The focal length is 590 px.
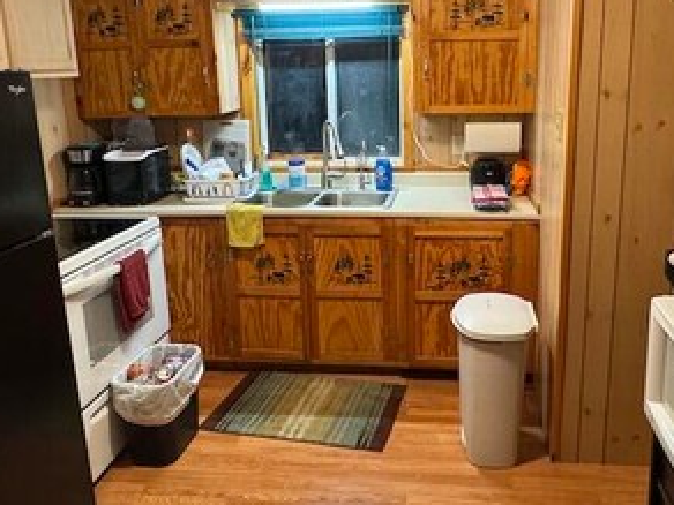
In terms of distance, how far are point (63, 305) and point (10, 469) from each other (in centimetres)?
48

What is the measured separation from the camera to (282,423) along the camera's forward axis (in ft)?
9.22

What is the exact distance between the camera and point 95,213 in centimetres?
316

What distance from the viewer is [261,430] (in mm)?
2771

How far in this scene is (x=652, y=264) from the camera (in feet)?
6.93

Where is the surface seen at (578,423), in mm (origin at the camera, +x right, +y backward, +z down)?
(989, -2367, 679)

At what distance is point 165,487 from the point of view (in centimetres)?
247

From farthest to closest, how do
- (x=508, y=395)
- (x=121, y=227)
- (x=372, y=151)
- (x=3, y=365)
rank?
(x=372, y=151) > (x=121, y=227) > (x=508, y=395) > (x=3, y=365)

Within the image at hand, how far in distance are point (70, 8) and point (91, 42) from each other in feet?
0.86

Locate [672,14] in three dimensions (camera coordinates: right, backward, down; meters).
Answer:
(1.16, -1.84, -0.82)

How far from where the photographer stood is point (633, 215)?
2.07 m

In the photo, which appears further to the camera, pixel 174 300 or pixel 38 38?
pixel 174 300

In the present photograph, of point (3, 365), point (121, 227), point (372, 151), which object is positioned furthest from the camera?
point (372, 151)

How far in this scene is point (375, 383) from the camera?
3.10 meters

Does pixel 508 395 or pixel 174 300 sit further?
pixel 174 300

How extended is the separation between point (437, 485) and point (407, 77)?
83.9 inches

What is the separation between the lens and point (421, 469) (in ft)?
8.02

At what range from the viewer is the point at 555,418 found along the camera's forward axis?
240 centimetres

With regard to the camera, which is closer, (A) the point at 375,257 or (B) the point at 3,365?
(B) the point at 3,365

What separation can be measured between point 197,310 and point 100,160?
95 cm

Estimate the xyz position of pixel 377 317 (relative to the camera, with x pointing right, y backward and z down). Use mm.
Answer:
(229, -3062, 315)

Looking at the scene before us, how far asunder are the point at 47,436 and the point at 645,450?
86.5 inches

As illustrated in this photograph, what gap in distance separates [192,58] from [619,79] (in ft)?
7.24
